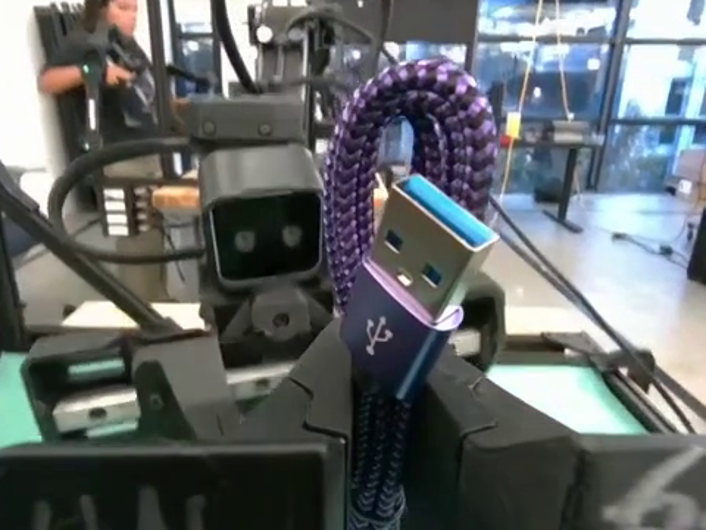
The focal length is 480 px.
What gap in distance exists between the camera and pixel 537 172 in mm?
4554

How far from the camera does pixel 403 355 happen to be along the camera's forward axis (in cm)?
7.5

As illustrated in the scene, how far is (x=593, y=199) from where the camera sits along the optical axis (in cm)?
484.3

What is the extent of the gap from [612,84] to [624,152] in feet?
2.155

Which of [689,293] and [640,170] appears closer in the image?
[689,293]

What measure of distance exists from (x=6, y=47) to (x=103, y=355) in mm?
4028

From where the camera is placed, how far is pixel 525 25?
166.20 inches

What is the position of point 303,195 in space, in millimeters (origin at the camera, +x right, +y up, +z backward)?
(-19, 27, -184)

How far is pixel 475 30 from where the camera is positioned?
422.7 cm

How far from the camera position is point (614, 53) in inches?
169.99

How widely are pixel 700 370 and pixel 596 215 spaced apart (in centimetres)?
246.8

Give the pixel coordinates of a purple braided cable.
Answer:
[471, 140]

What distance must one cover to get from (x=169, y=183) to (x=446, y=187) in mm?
1741

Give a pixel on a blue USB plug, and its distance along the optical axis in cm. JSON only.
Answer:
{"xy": [416, 280], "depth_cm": 7.5}

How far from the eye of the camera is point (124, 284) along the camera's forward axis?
0.552 m

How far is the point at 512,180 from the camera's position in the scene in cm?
459.5

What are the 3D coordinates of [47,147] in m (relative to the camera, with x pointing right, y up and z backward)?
(-2.275, 0.872, -3.439)

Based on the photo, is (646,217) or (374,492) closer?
(374,492)

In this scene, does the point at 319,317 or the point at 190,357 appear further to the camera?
the point at 319,317
